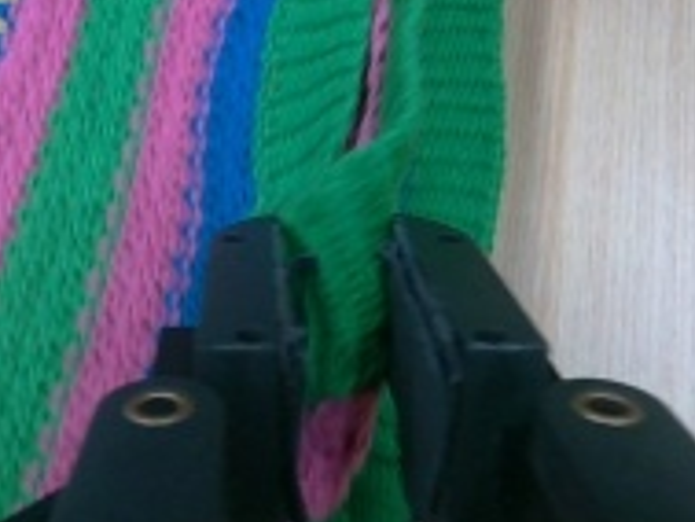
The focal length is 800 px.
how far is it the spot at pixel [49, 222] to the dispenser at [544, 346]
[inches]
No dispenser visible

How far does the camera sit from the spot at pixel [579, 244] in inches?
5.6

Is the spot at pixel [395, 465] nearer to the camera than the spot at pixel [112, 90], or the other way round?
spot at pixel [395, 465]

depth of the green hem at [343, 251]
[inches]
4.1

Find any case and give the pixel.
Not in this picture

